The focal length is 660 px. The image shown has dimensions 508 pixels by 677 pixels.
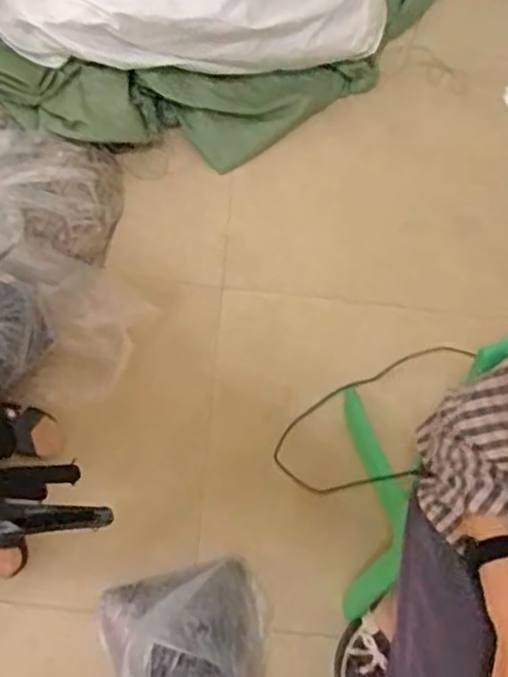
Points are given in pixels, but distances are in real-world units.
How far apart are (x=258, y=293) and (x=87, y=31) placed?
592 mm

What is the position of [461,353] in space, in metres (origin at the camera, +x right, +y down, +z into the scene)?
(0.377, 0.023, 1.278)

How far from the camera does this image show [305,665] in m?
1.16

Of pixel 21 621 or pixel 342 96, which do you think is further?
pixel 342 96

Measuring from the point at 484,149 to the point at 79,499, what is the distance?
1.07 meters

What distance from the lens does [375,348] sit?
128.6 cm

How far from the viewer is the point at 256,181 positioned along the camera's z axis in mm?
1346

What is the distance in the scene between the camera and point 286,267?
4.319ft

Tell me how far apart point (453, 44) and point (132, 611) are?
55.21 inches

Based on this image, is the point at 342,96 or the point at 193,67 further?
the point at 342,96

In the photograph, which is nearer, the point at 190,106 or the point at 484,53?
the point at 190,106

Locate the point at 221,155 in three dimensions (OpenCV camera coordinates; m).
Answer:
(-0.071, -0.382, 1.344)

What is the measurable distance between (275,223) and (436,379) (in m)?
0.43

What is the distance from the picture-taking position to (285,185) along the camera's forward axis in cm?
135.6

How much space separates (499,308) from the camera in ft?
4.35

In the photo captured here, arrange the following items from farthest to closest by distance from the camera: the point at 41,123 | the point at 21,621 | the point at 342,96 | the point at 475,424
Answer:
the point at 342,96, the point at 41,123, the point at 21,621, the point at 475,424

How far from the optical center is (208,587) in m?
1.11

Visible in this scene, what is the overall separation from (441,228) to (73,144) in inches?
29.48

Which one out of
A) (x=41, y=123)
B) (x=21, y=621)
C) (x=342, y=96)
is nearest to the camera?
(x=21, y=621)

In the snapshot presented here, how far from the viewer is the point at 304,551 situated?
1.20 m

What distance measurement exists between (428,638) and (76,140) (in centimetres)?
99.8

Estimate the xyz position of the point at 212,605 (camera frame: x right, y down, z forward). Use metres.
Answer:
(-0.072, 0.426, 1.085)

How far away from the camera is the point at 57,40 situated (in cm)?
117.9
